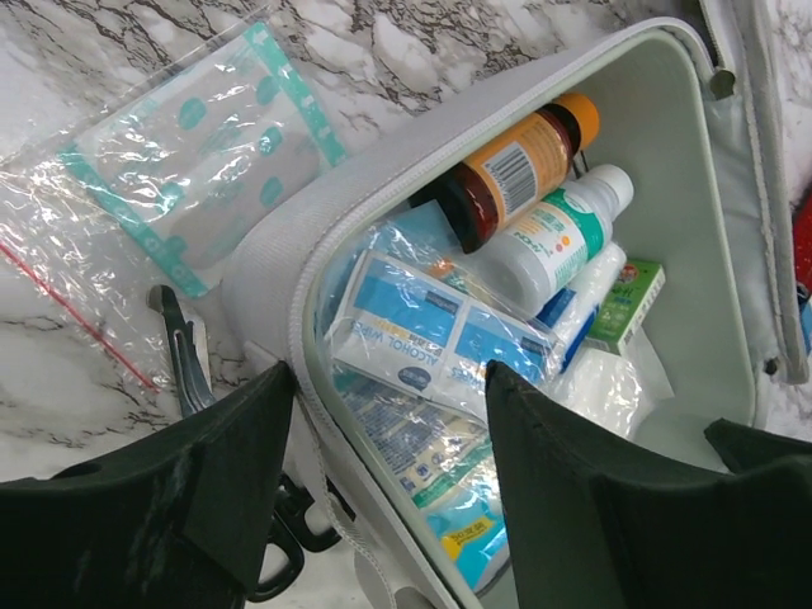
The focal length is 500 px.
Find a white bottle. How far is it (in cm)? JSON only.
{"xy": [542, 250], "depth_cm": 23.1}
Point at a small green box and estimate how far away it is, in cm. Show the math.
Position in the image: (624, 310)
Endpoints: (603, 349), (650, 261)
Size in the image = √((650 - 603)² + (349 - 261)²) = 100 px
Physical size ≈ 6.1 cm
Depth = focal length · physical size / size in the image = 500 · 6.1 / 100 = 30.5 cm
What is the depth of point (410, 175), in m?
0.139
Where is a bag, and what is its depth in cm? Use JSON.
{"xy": [692, 126], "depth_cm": 23.7}
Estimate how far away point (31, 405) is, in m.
0.168
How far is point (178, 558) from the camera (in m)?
0.069
